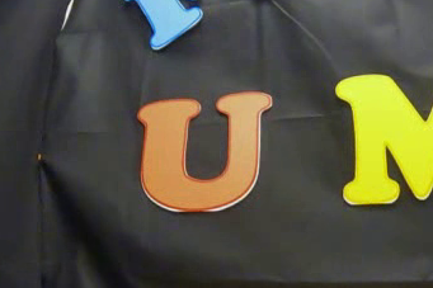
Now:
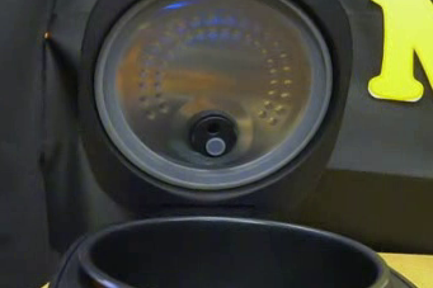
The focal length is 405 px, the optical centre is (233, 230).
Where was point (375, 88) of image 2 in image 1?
[350, 194]
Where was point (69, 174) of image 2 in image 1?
out of view
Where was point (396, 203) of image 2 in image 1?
out of view
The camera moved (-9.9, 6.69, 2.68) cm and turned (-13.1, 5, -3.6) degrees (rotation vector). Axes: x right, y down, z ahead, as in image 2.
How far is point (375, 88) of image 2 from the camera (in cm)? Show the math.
Same point in image 1: (350, 194)
Lens distortion: too large to triangulate
Depth by eye ~ 66.0 cm
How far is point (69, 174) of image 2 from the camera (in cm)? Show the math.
Same point in image 1: out of view, so can't triangulate
Depth by eye ~ 78.8 cm
